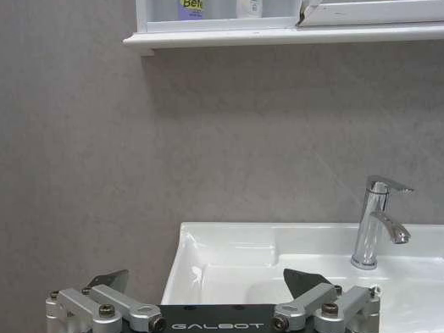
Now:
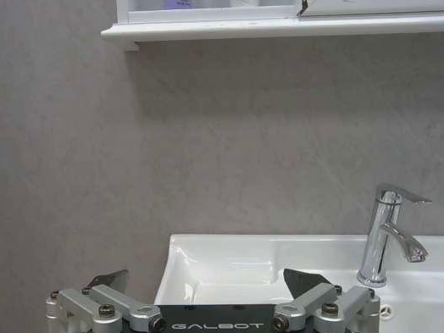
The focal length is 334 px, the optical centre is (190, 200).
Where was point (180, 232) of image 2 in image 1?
[190, 220]
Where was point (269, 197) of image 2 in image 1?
[270, 188]
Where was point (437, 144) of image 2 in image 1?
[423, 140]
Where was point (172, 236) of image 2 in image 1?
[182, 224]
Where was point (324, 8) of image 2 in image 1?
[320, 20]
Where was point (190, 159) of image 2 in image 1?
[199, 154]
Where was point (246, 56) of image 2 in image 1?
[250, 60]
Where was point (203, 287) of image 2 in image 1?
[211, 269]
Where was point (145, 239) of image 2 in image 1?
[157, 227]
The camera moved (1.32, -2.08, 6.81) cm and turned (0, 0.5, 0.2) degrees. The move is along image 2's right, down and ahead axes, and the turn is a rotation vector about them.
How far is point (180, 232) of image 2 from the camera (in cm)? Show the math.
In image 1: (190, 220)
Lens distortion: small
With the camera's turn undone = (190, 220) rotated by (0, -0.5, -0.2) degrees = (187, 220)
Disparity in y = 220 - 232 = -12 px
Pixels from centre = 220 - 200 = 20 px
Depth = (focal length · move down - pixels from centre · move ahead) / disparity = (334 · (-2.08) - 20 · 6.81) / (-12) = (-694.72 - 136.2) / (-12) = -830.92 / (-12) = 69.2 cm
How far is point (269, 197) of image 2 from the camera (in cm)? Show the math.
In image 1: (270, 188)
Lens distortion: small
With the camera's turn undone = (270, 188) rotated by (0, -0.5, -0.2) degrees = (267, 188)
Disparity in y = 188 - 197 = -9 px, too small to triangulate
Depth ≈ 66.8 cm
